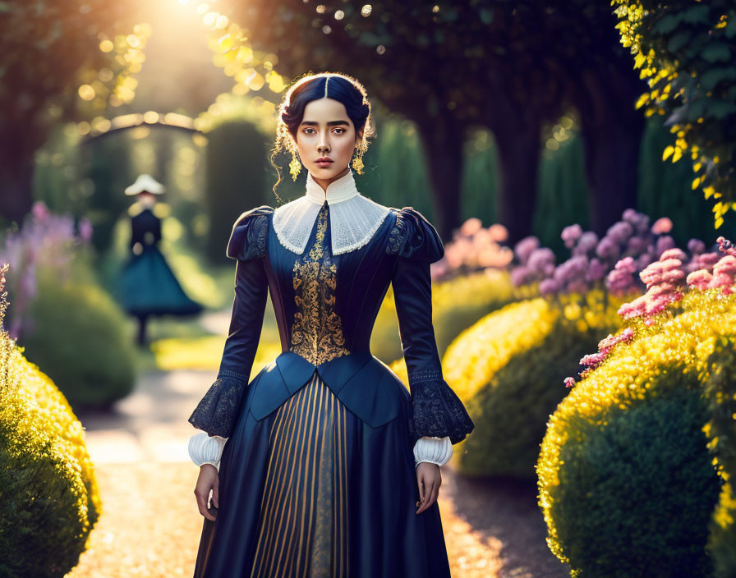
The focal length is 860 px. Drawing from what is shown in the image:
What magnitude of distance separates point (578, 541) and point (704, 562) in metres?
0.49

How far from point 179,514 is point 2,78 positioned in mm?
8640

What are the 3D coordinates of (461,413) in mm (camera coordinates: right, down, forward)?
(324, 433, 2975)

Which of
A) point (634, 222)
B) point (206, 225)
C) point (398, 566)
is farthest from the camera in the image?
point (206, 225)

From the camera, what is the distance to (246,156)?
22828 mm

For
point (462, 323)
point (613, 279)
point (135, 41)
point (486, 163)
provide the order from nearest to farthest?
point (613, 279) → point (462, 323) → point (135, 41) → point (486, 163)

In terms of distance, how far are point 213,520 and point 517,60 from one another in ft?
19.5

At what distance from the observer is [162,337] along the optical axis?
15773 millimetres

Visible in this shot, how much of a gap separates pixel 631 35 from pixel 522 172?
20.6 ft

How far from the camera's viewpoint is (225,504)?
301 cm

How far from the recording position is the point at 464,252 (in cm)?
1019

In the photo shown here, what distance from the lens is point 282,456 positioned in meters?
2.95

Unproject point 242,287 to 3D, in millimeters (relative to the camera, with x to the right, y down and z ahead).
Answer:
(-460, -5, 3141)

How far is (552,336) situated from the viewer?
6.16 metres

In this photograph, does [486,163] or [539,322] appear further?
[486,163]

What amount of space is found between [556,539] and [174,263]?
2327cm

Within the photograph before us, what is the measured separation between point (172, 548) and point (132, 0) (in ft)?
26.4

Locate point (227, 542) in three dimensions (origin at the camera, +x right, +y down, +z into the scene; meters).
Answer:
(-0.49, 0.88, 2.96)

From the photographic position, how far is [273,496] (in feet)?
9.67

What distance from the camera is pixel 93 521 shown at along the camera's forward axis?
4047mm

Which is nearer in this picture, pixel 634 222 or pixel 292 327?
pixel 292 327

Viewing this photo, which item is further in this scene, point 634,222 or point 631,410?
point 634,222

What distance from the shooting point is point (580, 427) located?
12.0ft
